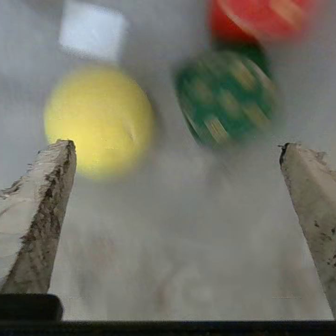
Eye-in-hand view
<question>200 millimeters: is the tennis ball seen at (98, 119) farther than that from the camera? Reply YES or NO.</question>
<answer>NO</answer>
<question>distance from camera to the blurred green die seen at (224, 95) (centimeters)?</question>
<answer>approx. 15.8 centimeters</answer>
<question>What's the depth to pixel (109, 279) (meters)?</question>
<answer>approx. 0.295 meters</answer>
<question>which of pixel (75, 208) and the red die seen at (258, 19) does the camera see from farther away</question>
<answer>pixel (75, 208)</answer>
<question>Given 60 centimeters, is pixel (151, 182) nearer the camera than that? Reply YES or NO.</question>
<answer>YES</answer>
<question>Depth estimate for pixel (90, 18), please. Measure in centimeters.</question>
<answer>approx. 19.7 centimeters</answer>
